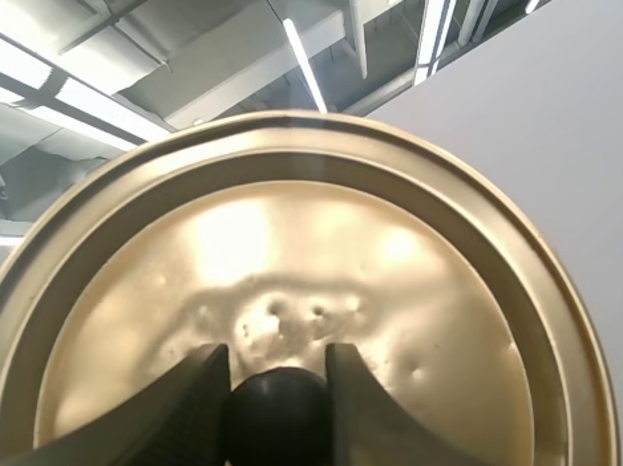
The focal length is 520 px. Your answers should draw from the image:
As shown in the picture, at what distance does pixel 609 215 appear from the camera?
442mm

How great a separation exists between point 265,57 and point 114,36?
1054 mm

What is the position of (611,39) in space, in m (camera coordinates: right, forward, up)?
(0.315, 0.526, 0.204)

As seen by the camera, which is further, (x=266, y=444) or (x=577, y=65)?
(x=577, y=65)

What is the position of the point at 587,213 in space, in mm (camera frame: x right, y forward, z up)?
(247, 450, 18)

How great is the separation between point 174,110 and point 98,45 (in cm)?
98.6

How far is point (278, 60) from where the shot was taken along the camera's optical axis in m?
3.413

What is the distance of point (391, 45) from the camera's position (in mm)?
4066

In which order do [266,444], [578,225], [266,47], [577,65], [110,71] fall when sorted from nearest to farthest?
[266,444]
[578,225]
[577,65]
[110,71]
[266,47]

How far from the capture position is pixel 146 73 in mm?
2898

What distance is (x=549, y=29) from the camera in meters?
0.555

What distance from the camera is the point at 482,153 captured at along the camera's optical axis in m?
0.518

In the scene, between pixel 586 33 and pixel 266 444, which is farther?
pixel 586 33

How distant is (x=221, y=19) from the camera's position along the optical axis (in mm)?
2697

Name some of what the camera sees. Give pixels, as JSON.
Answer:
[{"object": "lid", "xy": [283, 252]}]

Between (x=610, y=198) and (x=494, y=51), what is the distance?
0.710 ft

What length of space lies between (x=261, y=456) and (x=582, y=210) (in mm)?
427

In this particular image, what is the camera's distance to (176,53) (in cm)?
279.8
